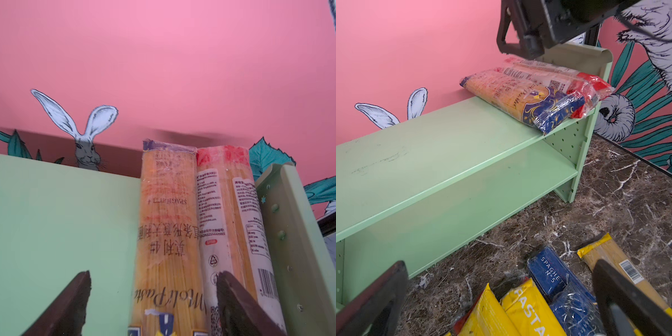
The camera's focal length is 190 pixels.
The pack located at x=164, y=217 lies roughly 4.4 inches from the fingertips.
